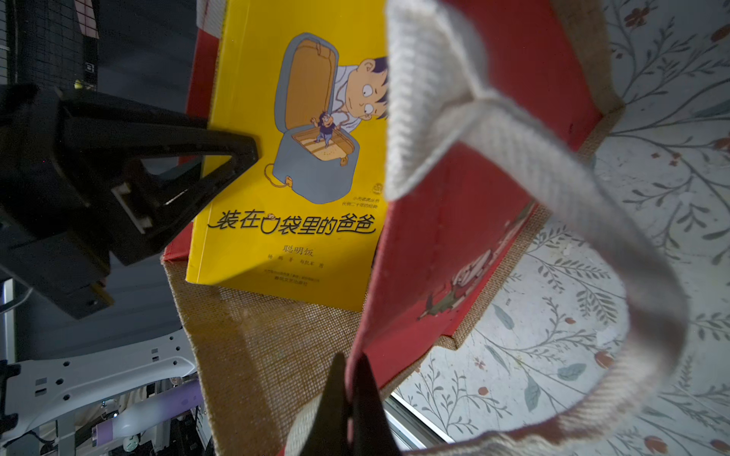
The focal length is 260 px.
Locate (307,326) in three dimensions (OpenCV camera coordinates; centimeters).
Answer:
(-3.6, 7.5, 20.0)

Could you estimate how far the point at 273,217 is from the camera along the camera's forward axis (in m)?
0.183

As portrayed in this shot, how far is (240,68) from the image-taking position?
13.8cm

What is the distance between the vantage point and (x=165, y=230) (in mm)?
137

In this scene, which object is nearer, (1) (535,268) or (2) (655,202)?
(2) (655,202)

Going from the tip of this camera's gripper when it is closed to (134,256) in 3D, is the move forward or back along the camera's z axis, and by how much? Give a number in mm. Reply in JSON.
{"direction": "forward", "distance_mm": 31}

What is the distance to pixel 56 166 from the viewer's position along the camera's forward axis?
0.295ft

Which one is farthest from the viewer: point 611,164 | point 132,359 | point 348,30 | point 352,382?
point 132,359

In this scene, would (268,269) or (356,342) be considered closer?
(356,342)

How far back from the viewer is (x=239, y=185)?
166 millimetres

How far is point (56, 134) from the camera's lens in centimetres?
9.5

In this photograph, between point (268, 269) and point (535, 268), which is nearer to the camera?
point (268, 269)

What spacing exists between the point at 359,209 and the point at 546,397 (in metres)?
0.240

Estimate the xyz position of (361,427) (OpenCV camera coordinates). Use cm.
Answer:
(0.2, 4.6, 6.2)

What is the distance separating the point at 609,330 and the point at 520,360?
0.248ft

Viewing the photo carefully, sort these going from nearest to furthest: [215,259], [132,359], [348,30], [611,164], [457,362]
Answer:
[348,30] < [215,259] < [611,164] < [457,362] < [132,359]

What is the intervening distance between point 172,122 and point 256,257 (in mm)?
95

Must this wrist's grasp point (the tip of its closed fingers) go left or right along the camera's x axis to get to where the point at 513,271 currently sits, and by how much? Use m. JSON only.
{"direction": "right", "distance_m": 0.158}

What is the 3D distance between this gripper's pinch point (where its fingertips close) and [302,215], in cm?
11.6

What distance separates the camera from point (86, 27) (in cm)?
38.4

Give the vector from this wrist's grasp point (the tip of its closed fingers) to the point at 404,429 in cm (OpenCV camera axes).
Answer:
(6.5, 19.9, 23.6)

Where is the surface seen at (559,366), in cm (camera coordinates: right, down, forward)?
(18.5, 12.0, 23.0)

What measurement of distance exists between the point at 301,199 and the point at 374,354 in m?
0.115

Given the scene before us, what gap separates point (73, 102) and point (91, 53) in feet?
1.471

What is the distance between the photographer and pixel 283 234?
0.191 metres

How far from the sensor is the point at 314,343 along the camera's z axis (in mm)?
189

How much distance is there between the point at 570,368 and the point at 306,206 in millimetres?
264
